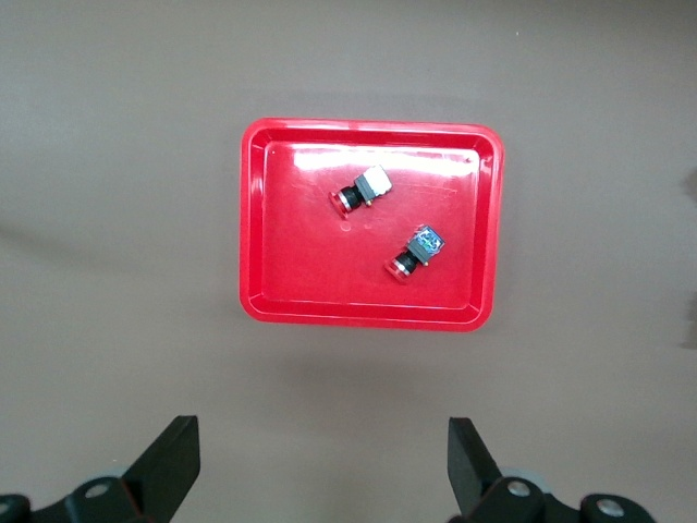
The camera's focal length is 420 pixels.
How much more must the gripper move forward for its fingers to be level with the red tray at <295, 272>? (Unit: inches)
16.4
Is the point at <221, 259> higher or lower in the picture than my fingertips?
higher
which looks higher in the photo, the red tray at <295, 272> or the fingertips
the red tray at <295, 272>
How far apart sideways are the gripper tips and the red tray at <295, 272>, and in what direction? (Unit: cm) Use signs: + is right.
-6.7
